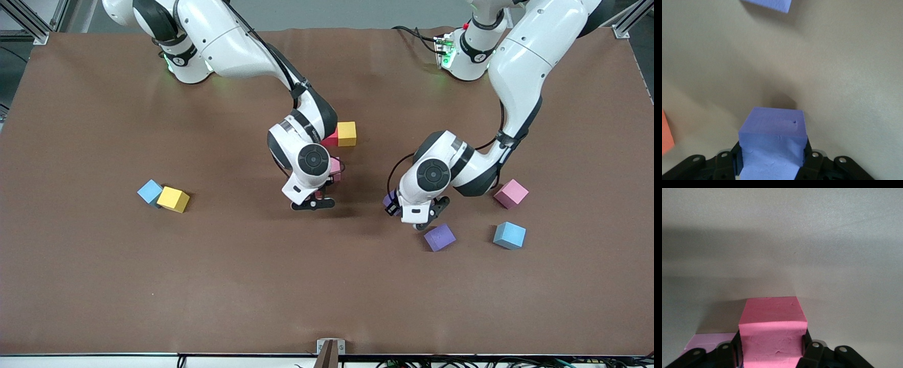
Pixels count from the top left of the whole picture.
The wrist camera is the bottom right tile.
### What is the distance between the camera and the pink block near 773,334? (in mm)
124 mm

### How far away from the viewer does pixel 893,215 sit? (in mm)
160 mm

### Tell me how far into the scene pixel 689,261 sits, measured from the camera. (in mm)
156 mm

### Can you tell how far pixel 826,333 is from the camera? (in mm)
203 mm

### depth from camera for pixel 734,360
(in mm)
95 mm

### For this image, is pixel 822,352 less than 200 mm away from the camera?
yes

